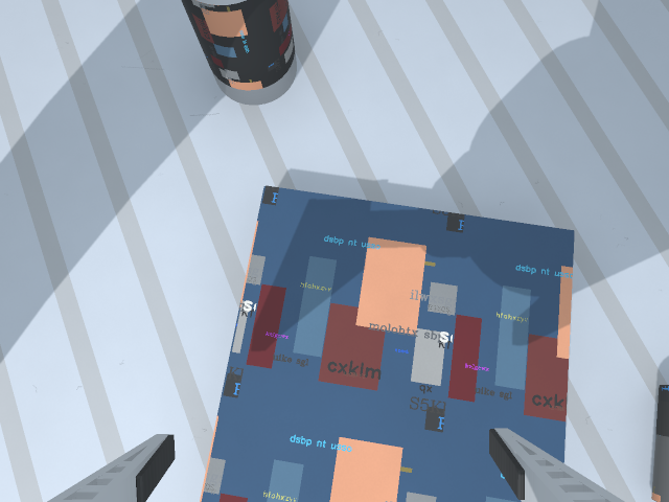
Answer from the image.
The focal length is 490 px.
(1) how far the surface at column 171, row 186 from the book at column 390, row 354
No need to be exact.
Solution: About 14 cm, straight-line.
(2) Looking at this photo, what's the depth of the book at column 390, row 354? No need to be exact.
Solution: 22 cm, roughly.
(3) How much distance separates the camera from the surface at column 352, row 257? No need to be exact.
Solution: I'd say 23 cm.
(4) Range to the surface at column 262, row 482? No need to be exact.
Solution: The depth is 21 cm.
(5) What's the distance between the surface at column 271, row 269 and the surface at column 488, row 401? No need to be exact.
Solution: Looks like 11 cm.
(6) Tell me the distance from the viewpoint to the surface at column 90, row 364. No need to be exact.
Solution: Approximately 24 cm.
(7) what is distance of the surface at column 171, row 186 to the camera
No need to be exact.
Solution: The surface at column 171, row 186 sits about 26 cm away.
